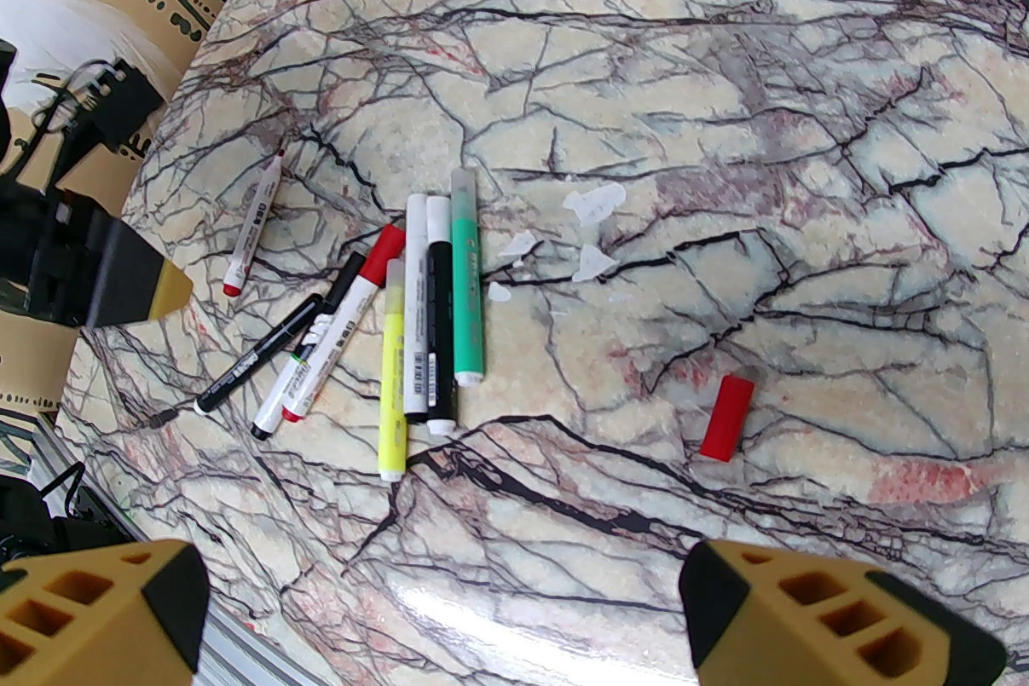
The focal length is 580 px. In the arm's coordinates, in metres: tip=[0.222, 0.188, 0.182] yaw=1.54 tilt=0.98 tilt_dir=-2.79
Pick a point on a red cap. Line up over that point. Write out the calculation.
Red cap: at (736, 390)
Where the gripper would land: (649, 498)
Gap right in the image ≈ 0.046 m
Gap up in the image ≈ 0.043 m
Image right, in the arm's axes = (cos(yaw), sin(yaw)) = (cos(1.54), sin(1.54)) = (0.031, 1.000)
Image up, in the arm's axes = (-sin(yaw), cos(yaw)) = (-1.000, 0.031)
Move = gap right × image right + gap up × image up = 0.046 × (0.031, 1.000) + 0.043 × (-1.000, 0.031) = (-0.042, 0.047) m
New position = tip + move = (0.222, 0.188) + (-0.042, 0.047) = (0.180, 0.235) m
Distance to move = √((-0.042)² + 0.047²) = 0.063 m
Already lined up (within 0.02 m)? 0.063 ≥ 0.02, so no
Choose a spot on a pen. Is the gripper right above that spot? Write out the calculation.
Pen: at (390, 242)
Where the gripper would land: (649, 498)
Gap right in the image ≈ -0.144 m
Gap up in the image ≈ 0.162 m
Image right, in the arm's axes = (cos(yaw), sin(yaw)) = (cos(1.54), sin(1.54)) = (0.031, 1.000)
Image up, in the arm's axes = (-sin(yaw), cos(yaw)) = (-1.000, 0.031)
Move = gap right × image right + gap up × image up = -0.144 × (0.031, 1.000) + 0.162 × (-1.000, 0.031) = (-0.166, -0.139) m
New position = tip + move = (0.222, 0.188) + (-0.166, -0.139) = (0.056, 0.049) m
Distance to move = √((-0.166)² + (-0.139)²) = 0.217 m
Lined up (within 0.02 m)? 0.217 ≥ 0.02, so no
